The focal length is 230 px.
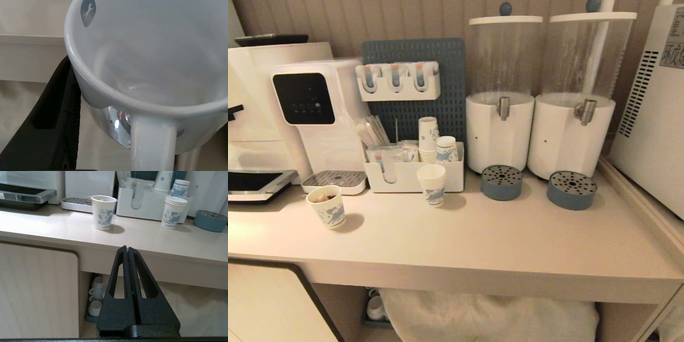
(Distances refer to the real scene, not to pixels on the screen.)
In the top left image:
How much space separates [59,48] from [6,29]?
88mm

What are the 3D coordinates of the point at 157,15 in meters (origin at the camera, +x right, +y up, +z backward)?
(0.024, 0.038, -0.127)

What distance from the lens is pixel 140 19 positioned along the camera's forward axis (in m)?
0.128

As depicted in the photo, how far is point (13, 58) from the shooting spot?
40.2 centimetres

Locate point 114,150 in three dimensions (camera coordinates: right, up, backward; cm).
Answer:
(0.3, -17.6, -66.0)

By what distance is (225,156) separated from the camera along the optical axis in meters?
0.697

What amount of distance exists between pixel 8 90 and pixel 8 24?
0.380m

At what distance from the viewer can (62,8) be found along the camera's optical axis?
422 millimetres

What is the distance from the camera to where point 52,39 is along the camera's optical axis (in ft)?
1.165

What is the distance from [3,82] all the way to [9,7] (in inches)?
14.16

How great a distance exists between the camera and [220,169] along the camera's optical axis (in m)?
0.673

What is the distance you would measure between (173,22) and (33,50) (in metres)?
0.298

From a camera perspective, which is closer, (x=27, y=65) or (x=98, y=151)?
(x=27, y=65)

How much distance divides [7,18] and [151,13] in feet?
1.157

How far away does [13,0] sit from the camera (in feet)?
1.538

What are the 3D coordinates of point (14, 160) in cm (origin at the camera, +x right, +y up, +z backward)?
(-2.7, -2.1, -7.0)

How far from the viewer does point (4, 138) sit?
0.758 meters

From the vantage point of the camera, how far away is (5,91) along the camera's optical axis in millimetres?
731
